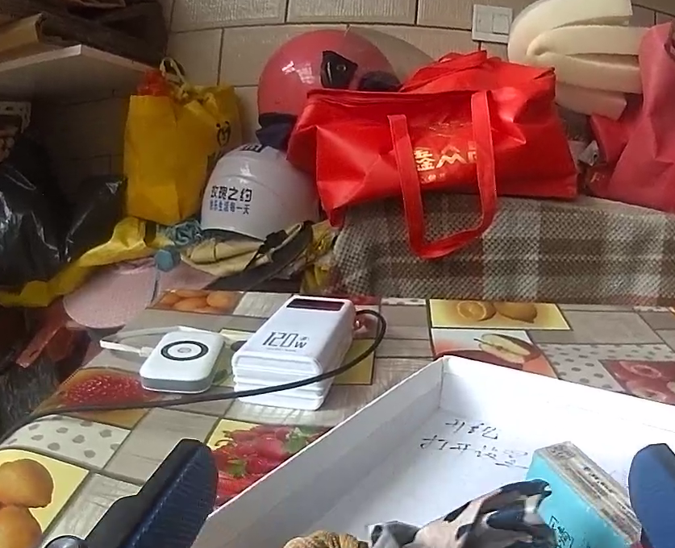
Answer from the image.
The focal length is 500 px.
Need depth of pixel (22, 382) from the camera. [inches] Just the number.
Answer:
30.3
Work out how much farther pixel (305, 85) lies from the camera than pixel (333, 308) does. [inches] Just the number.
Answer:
12.5
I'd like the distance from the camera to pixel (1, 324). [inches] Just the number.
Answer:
35.2
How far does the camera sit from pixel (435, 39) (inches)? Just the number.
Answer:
37.3
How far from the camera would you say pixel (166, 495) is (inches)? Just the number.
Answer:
3.4
